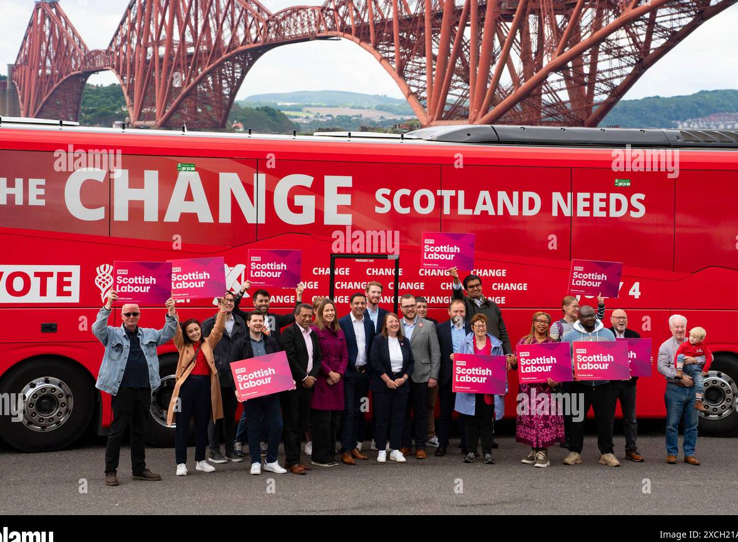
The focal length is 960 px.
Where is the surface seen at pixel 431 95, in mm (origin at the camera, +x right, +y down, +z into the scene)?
(2939, -8230, 44925)

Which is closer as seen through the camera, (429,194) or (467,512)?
(467,512)

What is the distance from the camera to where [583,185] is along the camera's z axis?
9399mm

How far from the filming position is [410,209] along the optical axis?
9.12 meters

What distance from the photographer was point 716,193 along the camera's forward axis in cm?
961

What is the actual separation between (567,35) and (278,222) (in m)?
27.1

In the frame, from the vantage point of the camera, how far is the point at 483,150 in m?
9.37

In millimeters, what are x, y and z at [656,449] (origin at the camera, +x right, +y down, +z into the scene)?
(2687, 1675, 8953)

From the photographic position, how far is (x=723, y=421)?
960 cm

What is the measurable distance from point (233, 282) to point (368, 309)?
1250mm

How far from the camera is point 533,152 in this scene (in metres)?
9.41

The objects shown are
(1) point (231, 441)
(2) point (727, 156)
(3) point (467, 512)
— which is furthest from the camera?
(2) point (727, 156)

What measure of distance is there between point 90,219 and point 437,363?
332 cm

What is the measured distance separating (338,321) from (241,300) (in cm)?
104

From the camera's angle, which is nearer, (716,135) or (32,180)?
(32,180)

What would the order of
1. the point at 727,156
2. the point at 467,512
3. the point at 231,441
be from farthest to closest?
the point at 727,156 → the point at 231,441 → the point at 467,512

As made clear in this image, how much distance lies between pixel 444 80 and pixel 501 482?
38.3 meters

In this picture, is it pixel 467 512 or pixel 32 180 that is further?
pixel 32 180

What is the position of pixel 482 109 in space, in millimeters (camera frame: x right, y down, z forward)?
(4754, -6739, 39930)

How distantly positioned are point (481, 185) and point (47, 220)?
13.1ft

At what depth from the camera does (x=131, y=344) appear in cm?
734

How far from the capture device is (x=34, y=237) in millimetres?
8279

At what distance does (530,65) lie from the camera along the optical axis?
36905 mm
